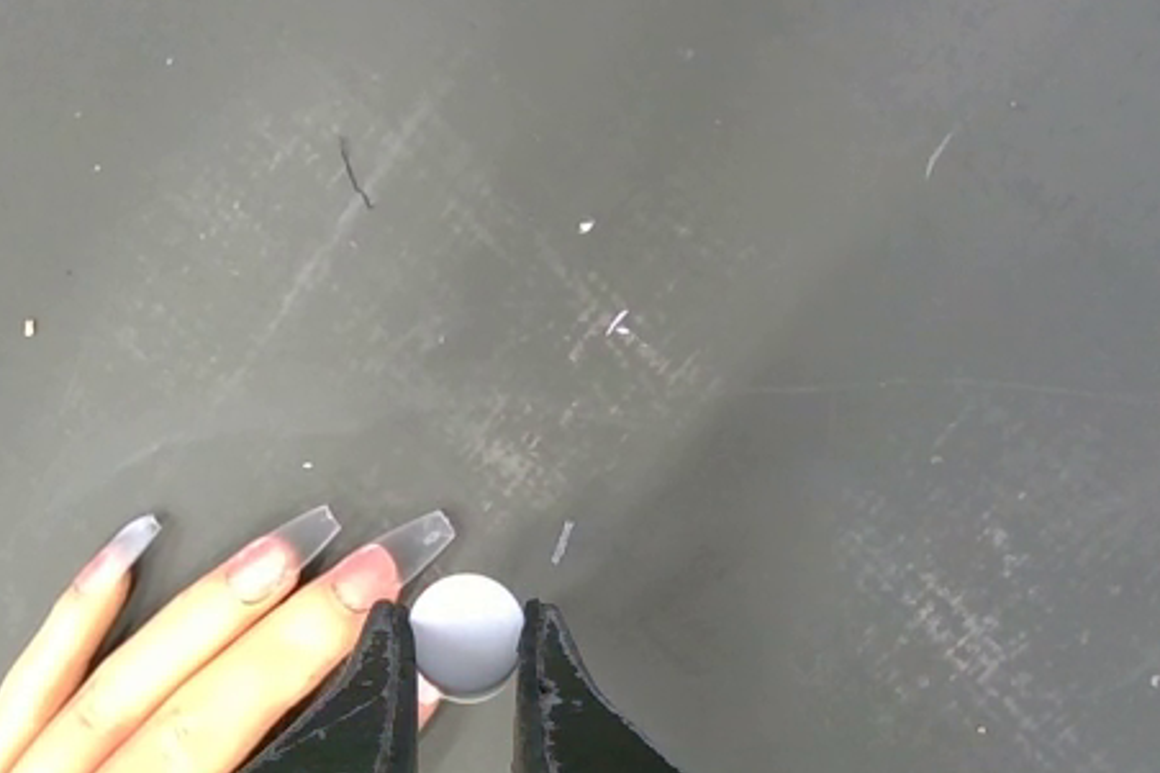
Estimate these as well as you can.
Relative to the nails at (x=417, y=545), how far left/right, up/down and forward/back is the white knob at (x=465, y=633), using the camera's directions? (in millimetres) A rough figure will do. Use signs: + is right and up and forward. Return JSON. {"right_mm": 11, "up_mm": -8, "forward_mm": -49}
Does the white knob measure over 30 mm across? Return JSON. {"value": false}
